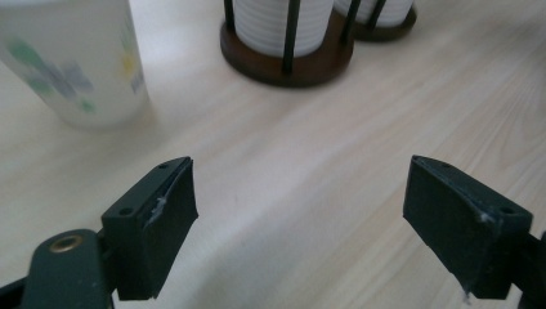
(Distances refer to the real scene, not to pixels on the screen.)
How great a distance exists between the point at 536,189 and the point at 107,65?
26.1 cm

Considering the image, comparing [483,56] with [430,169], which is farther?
[483,56]

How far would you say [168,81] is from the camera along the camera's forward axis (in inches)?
7.60

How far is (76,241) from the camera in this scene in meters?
0.061

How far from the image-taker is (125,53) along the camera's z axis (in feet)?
0.459

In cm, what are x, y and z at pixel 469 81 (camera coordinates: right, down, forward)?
(16.9, -6.2, 23.7)

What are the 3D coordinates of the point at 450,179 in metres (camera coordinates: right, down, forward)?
(0.049, 0.007, 0.076)

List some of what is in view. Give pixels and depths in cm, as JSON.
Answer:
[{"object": "lone cup", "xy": [77, 58], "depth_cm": 12.3}]

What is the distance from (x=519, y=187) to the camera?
0.176 meters

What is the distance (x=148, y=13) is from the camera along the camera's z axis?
236 millimetres

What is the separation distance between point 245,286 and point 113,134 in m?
0.115

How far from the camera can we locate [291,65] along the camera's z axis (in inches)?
7.55

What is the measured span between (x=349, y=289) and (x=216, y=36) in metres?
0.205

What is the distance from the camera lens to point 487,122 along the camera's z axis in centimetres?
20.9

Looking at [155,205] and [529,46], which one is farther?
[529,46]

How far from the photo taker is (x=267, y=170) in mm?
161

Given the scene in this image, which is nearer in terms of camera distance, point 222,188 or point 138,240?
point 138,240

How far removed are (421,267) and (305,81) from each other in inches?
5.22
